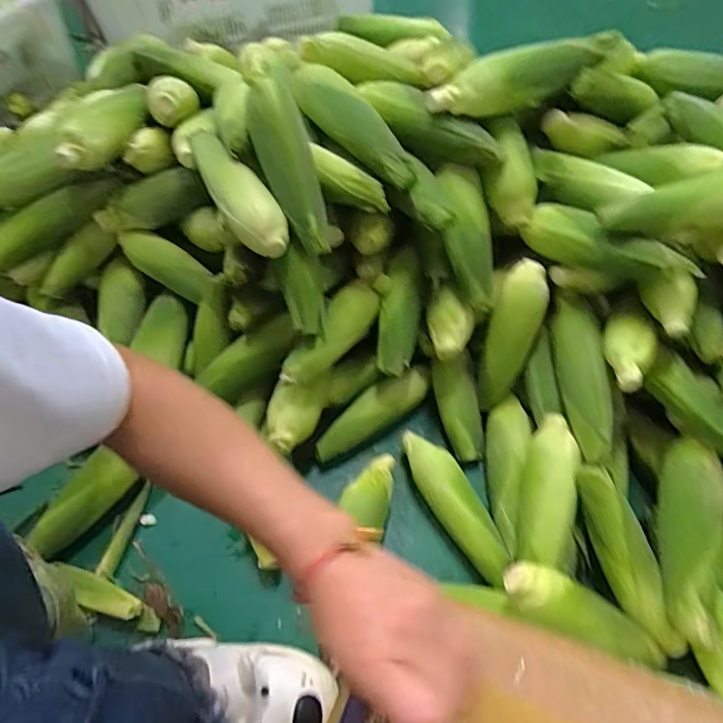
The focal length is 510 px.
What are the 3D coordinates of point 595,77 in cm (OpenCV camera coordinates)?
(30.6, -37.1, 67.1)

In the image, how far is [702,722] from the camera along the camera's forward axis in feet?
1.125

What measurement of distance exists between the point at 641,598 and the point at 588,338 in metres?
0.313

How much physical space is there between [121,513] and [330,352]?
359 mm

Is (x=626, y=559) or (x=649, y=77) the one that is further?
(x=649, y=77)

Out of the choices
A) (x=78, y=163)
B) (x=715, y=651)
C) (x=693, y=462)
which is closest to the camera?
(x=715, y=651)

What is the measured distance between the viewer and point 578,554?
2.047 ft

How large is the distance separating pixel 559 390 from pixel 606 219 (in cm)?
22.0

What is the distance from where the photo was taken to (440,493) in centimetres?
69.2

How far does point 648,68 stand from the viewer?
0.741 m

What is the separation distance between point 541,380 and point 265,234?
415mm

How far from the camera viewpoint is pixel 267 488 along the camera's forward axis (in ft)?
1.099

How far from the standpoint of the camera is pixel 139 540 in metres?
0.696

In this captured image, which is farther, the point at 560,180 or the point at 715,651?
the point at 560,180

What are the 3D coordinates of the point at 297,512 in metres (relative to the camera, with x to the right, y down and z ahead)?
(-0.042, 0.099, 0.336)

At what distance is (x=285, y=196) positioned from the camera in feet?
2.058

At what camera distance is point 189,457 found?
0.345 meters

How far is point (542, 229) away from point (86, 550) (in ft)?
2.435

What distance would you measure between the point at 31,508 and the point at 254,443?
1.788ft

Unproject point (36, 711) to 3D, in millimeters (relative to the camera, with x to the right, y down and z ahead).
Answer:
(-141, 152, 223)

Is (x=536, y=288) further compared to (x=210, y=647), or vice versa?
(x=536, y=288)

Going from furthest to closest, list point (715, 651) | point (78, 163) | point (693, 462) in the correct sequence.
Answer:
point (78, 163) → point (693, 462) → point (715, 651)

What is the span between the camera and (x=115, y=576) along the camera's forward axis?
667mm
